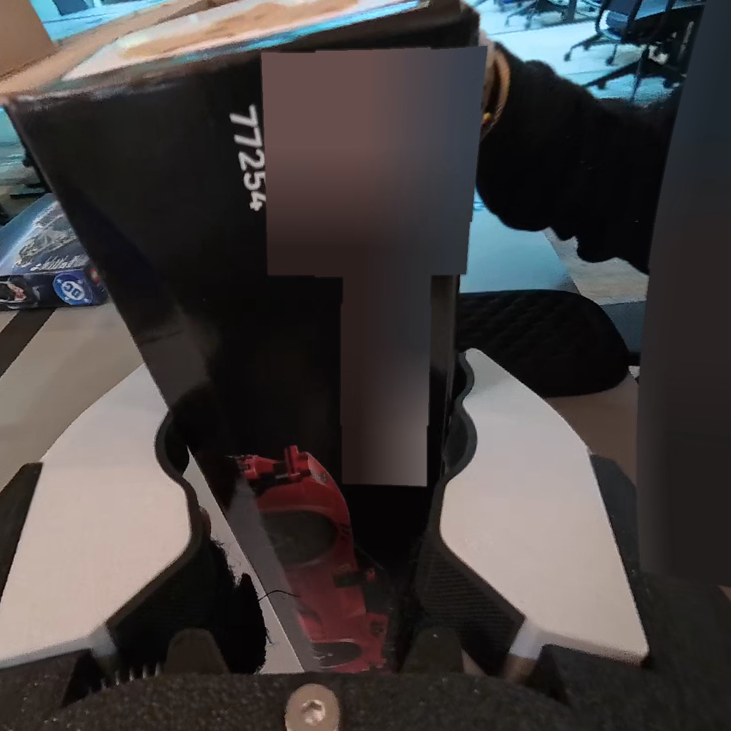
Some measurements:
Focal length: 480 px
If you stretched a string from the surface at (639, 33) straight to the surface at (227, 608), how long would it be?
3.78 metres
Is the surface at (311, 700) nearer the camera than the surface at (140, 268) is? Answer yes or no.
Yes
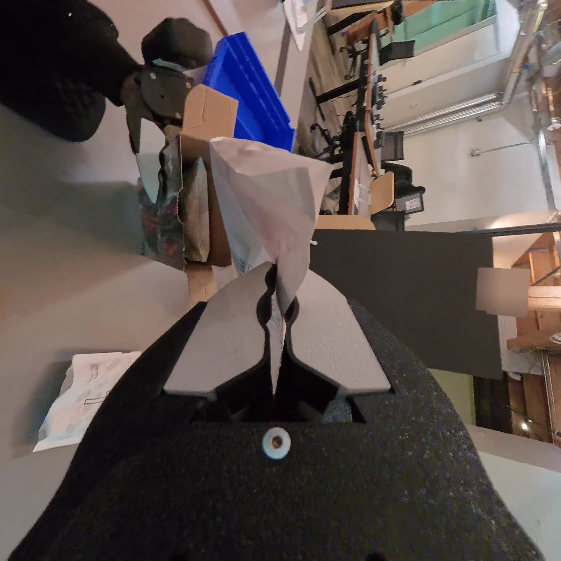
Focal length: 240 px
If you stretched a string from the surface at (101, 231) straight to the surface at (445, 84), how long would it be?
6.47 metres
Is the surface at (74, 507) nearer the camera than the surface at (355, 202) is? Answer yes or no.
Yes
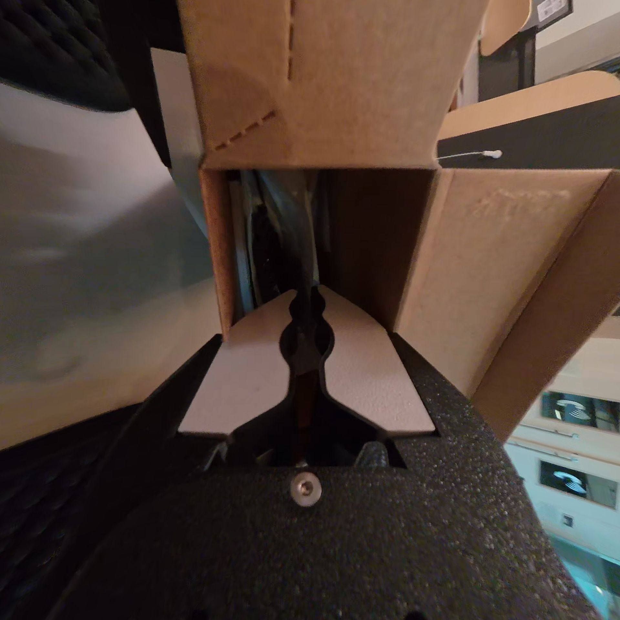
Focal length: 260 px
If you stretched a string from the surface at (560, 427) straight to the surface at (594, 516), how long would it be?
1.28 metres
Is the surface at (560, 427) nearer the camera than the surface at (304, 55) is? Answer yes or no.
No
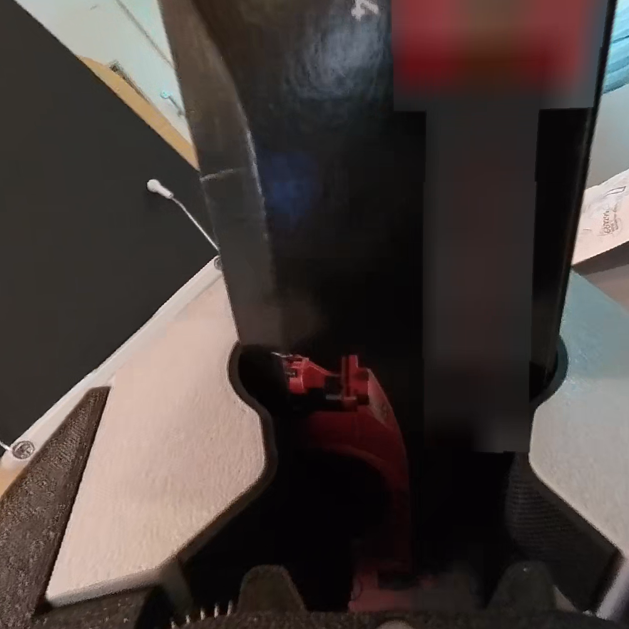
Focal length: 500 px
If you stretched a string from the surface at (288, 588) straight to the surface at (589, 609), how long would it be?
0.04 metres
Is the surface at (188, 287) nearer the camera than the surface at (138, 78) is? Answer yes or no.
Yes
